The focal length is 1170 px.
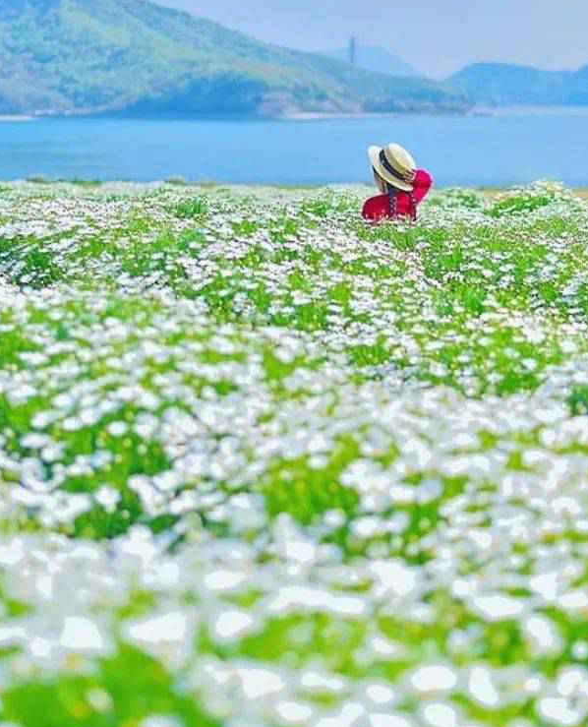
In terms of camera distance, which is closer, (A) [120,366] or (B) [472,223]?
(A) [120,366]

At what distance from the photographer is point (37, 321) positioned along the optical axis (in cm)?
1006

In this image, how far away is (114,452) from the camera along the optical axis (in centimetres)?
806

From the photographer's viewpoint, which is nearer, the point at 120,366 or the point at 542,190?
the point at 120,366

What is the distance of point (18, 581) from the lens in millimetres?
5492

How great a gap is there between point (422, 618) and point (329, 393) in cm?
345

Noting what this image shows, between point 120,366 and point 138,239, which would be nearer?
point 120,366

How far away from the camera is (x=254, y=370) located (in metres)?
8.87

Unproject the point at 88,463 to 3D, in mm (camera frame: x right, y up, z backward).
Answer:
(-1390, -679, -7946)

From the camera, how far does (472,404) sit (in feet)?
27.2

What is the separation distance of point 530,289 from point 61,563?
10376 mm

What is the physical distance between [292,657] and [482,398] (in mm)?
5376

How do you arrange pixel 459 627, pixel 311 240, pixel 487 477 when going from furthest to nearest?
pixel 311 240, pixel 487 477, pixel 459 627

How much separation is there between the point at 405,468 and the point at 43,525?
2.36 metres

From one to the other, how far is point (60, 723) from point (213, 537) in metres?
2.69

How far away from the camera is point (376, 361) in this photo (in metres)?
11.1

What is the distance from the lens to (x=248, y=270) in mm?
13820

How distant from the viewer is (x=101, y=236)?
16.5 m

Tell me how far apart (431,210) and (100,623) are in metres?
20.8

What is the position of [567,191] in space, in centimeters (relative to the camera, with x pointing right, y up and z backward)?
(800, 503, -3397)

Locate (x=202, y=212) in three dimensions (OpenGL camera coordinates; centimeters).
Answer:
(-161, 264, -2042)

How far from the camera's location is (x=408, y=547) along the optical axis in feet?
20.7

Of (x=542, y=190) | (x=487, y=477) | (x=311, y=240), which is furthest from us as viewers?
(x=542, y=190)
